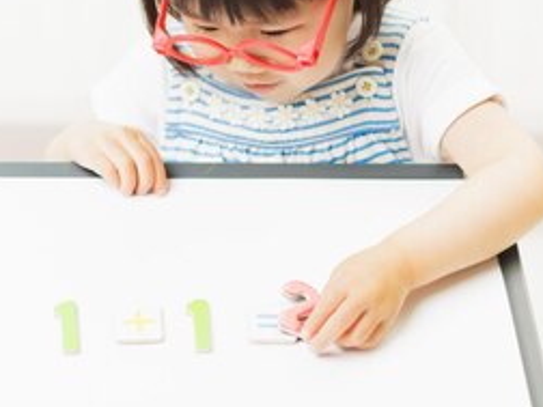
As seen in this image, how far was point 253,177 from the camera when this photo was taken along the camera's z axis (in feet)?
4.56

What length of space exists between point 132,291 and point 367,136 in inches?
9.7

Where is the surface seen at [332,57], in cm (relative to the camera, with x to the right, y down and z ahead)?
(5, -11, 138)

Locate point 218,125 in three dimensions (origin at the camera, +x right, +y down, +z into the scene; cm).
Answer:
(-4, -6, 144)

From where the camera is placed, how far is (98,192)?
1.37 m

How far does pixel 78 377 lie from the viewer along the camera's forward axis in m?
1.25

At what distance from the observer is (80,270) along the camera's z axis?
1.32 m

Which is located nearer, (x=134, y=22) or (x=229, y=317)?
(x=229, y=317)

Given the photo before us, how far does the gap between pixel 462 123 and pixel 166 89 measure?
9.3 inches

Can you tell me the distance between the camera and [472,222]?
1303mm

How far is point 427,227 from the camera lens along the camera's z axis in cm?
130

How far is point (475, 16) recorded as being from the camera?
6.55ft

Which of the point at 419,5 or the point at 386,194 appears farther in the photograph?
the point at 419,5

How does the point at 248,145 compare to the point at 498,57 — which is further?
the point at 498,57

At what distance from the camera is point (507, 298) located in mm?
1319

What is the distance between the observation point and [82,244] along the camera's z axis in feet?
4.38

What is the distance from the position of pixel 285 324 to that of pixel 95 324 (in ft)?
0.43

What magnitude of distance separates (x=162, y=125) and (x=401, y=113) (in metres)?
0.19

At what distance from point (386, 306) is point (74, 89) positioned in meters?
0.77

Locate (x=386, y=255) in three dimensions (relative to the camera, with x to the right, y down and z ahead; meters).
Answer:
(0.08, 0.04, 1.28)

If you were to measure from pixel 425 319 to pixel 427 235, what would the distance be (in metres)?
0.06
